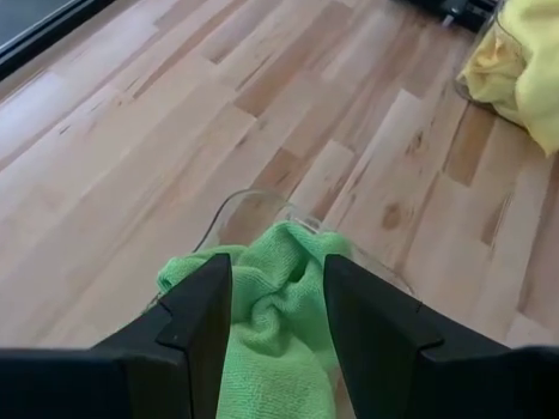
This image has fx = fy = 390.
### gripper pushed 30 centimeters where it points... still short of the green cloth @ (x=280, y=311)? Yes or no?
No.

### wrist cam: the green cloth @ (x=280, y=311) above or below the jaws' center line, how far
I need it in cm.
down 11.7

